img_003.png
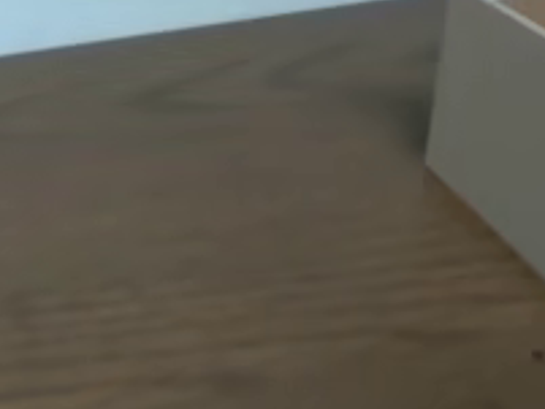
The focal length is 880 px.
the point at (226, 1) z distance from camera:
63.7 cm.
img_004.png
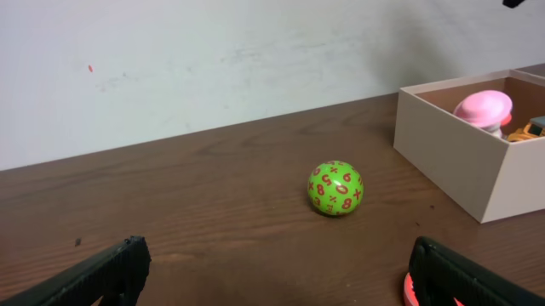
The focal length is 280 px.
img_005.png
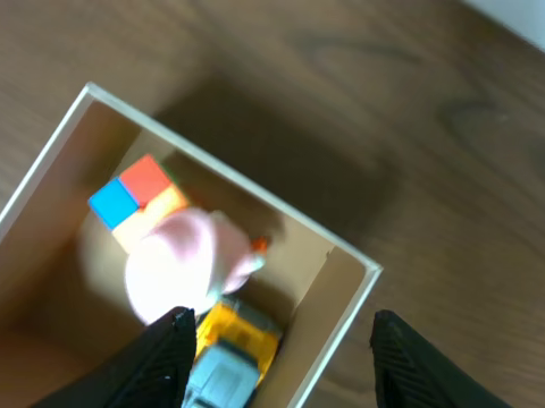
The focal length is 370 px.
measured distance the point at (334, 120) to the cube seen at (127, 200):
17.1 cm.
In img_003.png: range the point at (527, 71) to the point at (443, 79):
6.8 cm.
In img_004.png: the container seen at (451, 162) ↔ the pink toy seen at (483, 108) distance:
7.4 cm.
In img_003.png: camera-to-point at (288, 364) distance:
36.0 cm.
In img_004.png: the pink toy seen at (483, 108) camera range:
32.6 cm.
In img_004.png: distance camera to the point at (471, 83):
42.6 cm.
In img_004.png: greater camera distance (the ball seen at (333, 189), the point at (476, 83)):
The point at (476, 83).
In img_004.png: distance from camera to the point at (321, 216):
34.6 cm.
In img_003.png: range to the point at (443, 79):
45.8 cm.
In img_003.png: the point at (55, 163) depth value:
47.8 cm.
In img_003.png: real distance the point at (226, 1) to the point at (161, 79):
10.0 cm.
